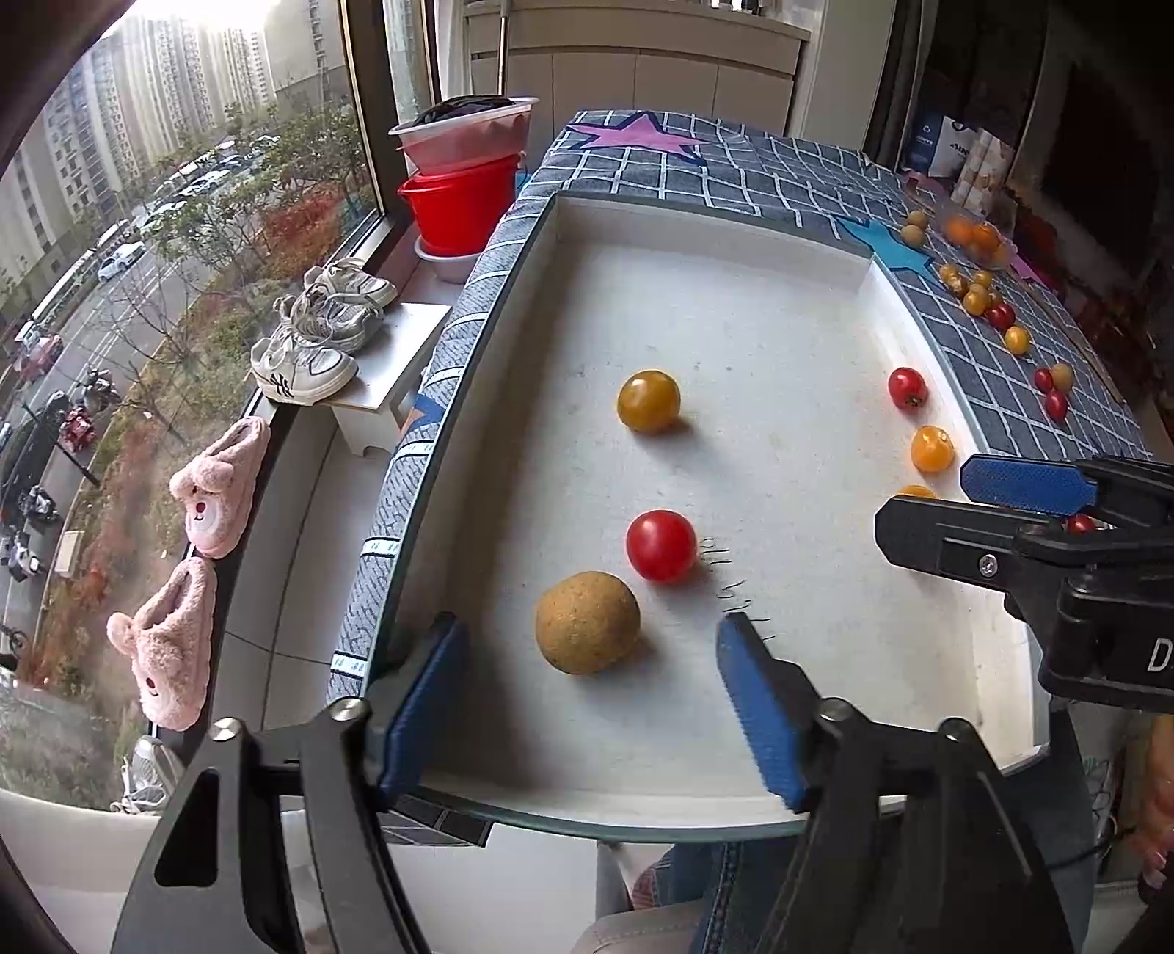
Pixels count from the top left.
The physical width of the red tomato comes out to 2.1 cm.
The white tray has a depth from the camera of 22.9 cm.
Taking depth into account, the red tomato at pixel (x=661, y=545) and the white tray at pixel (x=705, y=221) are 21.4 cm apart.
